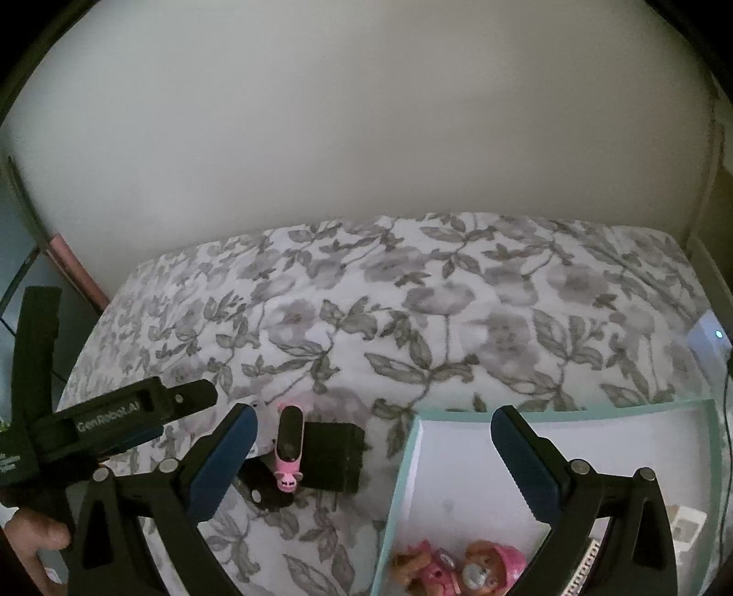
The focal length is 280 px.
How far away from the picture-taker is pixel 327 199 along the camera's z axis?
41.5 cm

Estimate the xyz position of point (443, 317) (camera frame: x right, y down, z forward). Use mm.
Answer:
(66, -5, 253)

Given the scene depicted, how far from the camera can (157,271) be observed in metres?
0.529

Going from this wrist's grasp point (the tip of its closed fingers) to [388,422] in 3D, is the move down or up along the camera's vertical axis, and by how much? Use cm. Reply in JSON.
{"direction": "down", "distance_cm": 4.1}

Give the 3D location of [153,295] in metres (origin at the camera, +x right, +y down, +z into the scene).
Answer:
(-0.458, -0.058, 0.459)

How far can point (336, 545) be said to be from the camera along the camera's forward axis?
15.9 centimetres

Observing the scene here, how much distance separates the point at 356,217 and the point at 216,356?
0.953ft

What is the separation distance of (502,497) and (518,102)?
0.417 metres

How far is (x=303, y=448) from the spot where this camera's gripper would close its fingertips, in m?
0.093

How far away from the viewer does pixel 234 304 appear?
352mm

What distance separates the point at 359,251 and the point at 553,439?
0.967 ft

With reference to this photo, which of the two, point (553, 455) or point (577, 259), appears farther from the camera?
point (577, 259)

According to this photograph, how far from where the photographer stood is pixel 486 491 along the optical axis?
0.519 feet

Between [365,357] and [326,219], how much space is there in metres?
0.285

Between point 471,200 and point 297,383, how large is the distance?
335mm

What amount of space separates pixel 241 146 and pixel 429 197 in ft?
1.044

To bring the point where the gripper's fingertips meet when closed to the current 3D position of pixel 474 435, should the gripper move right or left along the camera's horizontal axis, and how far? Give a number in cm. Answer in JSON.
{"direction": "right", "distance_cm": 7.4}

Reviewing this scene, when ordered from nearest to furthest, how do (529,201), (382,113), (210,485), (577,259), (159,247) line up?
(210,485) → (577,259) → (382,113) → (529,201) → (159,247)

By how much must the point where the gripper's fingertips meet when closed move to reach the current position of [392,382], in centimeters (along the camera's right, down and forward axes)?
(1.6, 1.2, 10.1)

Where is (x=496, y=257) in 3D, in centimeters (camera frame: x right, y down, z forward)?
(13.8, -7.2, 28.7)

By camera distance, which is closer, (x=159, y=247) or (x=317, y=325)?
(x=317, y=325)

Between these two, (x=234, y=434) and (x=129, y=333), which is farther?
(x=129, y=333)

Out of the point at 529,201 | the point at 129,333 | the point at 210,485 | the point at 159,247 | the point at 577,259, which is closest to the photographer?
the point at 210,485

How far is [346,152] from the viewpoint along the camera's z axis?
0.351 m

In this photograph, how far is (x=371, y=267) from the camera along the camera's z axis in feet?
1.055

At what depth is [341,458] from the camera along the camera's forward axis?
0.578 ft

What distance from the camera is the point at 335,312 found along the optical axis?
0.296 meters
